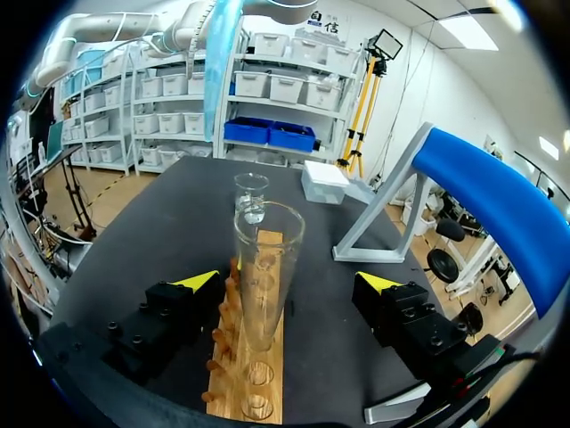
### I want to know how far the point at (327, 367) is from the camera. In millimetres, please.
164 mm

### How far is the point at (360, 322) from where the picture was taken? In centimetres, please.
22.3 cm

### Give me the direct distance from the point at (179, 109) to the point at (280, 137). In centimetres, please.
142.0 cm

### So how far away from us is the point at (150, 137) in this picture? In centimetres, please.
155.6 cm

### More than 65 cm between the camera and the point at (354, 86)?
yes

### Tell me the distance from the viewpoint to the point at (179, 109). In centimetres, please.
179.3 cm

